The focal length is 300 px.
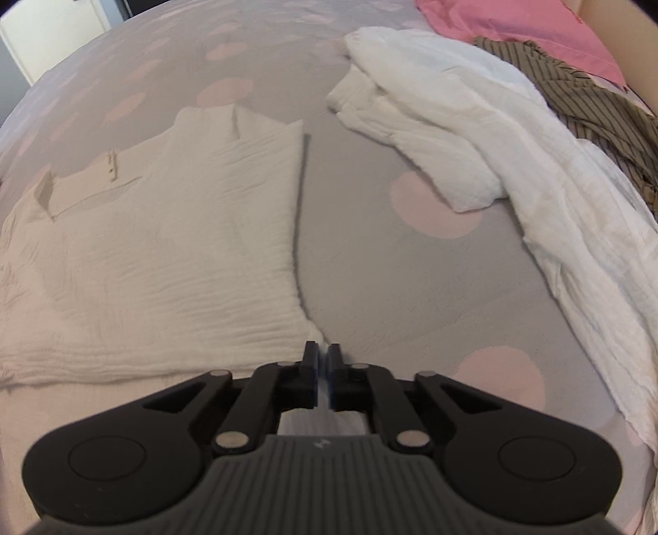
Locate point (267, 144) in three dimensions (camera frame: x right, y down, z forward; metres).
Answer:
(-0.051, -0.122, 0.259)

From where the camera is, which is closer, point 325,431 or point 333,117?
point 325,431

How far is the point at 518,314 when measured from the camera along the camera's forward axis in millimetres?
181

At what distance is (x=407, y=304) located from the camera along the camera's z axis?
192mm

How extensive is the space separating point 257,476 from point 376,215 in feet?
0.655

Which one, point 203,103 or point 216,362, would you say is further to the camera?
point 203,103

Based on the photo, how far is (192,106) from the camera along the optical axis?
12.17 inches

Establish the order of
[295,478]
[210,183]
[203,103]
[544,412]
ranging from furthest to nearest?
1. [203,103]
2. [210,183]
3. [544,412]
4. [295,478]

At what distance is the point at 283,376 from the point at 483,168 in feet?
0.683

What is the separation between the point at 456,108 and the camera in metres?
0.241

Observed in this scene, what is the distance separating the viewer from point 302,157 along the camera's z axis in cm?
25.1

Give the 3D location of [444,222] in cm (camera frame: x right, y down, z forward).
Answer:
(9.0, -4.2, 21.4)

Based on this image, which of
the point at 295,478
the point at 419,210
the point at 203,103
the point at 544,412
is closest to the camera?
the point at 295,478

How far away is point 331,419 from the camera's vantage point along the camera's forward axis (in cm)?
16.5

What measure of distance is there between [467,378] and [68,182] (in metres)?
0.471

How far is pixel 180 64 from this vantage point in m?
0.378

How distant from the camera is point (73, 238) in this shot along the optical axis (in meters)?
0.235

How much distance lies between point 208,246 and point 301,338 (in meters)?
0.101

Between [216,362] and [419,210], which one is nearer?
[216,362]

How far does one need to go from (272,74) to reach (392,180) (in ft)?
0.762

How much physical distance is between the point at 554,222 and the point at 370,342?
0.534 ft

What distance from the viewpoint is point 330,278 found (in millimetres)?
204

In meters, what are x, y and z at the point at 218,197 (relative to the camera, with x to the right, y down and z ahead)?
(-0.087, -0.067, 0.239)
